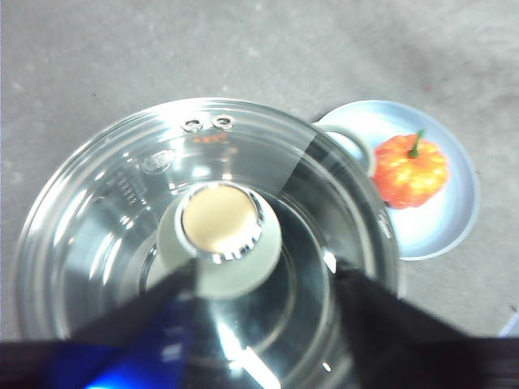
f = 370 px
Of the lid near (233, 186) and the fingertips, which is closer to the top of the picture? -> The lid near (233, 186)
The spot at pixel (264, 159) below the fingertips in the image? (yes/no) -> No
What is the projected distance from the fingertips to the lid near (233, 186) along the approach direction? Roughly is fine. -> Roughly 7 cm
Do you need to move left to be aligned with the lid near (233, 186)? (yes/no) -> Yes
